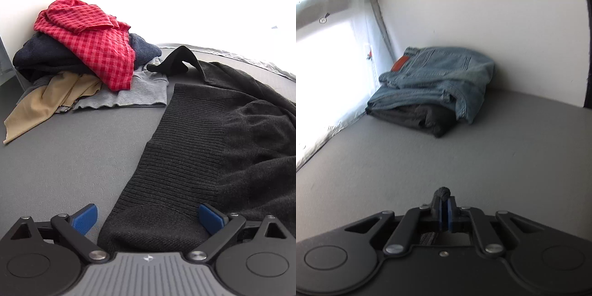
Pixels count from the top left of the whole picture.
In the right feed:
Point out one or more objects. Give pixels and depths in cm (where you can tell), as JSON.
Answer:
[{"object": "dark folded garment", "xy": [415, 118], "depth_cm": 38.7}, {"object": "dark knit fabric", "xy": [441, 193]}]

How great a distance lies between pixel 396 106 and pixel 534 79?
14.76 inches

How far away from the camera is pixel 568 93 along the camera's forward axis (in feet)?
1.122

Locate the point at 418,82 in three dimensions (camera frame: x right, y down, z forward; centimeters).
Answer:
(-5.8, -15.3, 37.0)

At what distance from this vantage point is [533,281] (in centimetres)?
3.3

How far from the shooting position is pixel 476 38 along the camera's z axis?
0.403m

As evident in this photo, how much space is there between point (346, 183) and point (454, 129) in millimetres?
261

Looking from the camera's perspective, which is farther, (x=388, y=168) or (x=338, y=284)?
(x=388, y=168)

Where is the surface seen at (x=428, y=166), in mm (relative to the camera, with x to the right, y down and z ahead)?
(-27, 33, 300)

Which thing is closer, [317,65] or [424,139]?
[424,139]

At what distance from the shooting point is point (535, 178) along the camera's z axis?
0.229 meters

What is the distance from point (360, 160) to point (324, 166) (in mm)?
144

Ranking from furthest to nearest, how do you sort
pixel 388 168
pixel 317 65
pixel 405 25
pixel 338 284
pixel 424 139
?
pixel 405 25
pixel 317 65
pixel 424 139
pixel 388 168
pixel 338 284

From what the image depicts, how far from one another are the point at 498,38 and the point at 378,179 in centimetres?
45.1

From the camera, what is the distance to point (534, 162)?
0.822 ft

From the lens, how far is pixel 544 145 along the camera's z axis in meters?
0.271

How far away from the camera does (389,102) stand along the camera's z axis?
416 mm

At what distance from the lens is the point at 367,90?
0.581 m
